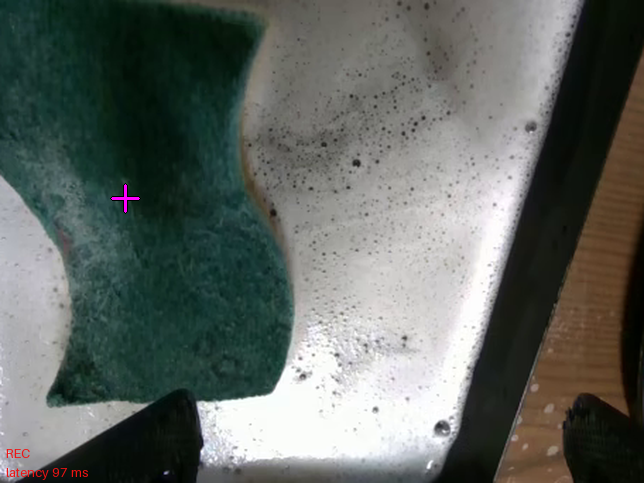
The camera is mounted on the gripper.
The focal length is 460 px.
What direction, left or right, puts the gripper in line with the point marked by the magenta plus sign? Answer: left
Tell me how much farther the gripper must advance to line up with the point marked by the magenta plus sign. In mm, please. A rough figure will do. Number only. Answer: 58
